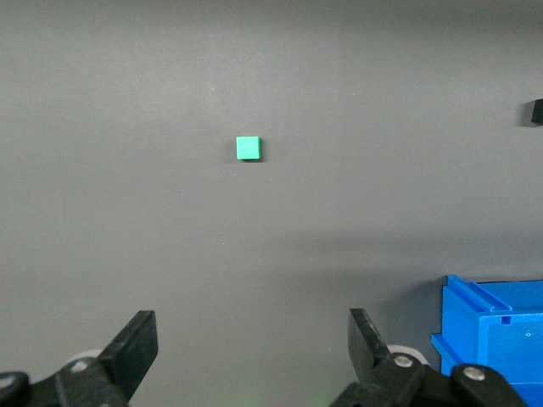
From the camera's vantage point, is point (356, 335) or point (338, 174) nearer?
point (356, 335)

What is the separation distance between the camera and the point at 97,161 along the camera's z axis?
0.58 metres

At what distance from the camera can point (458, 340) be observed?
540 millimetres

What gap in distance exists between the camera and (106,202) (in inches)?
23.35

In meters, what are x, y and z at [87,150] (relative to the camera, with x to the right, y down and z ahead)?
(-0.330, -0.100, 0.578)

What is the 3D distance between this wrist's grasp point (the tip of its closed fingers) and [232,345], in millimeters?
517

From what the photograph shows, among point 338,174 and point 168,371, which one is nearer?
point 338,174

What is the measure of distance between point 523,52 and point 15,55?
33.43 inches

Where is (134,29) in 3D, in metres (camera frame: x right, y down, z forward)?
(-0.233, -0.297, 0.544)

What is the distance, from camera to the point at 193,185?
58.5 cm

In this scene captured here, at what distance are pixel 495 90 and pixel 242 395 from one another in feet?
2.38

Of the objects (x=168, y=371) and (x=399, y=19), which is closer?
(x=399, y=19)

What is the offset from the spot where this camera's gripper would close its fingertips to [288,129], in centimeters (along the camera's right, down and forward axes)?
(3.6, -19.6, 40.0)

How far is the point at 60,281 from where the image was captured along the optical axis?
0.62 m

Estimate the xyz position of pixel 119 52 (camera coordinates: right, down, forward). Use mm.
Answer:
(-262, -262, 551)

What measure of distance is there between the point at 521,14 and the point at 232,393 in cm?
84.2

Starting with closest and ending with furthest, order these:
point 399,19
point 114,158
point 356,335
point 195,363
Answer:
point 356,335 < point 399,19 < point 114,158 < point 195,363

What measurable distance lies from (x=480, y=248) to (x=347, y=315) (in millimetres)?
268

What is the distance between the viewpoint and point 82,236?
605 mm

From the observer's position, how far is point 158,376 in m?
0.65

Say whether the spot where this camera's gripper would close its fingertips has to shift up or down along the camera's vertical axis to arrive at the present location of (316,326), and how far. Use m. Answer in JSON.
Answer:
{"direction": "down", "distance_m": 0.165}

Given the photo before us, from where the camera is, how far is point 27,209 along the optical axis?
59.9cm

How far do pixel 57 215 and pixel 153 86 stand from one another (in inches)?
11.66

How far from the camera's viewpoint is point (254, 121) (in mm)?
564

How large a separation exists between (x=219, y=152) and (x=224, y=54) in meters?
0.16

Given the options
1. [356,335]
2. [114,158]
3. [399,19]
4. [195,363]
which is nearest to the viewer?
[356,335]

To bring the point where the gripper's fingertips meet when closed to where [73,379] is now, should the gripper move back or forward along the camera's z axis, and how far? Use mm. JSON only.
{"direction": "back", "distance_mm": 65}
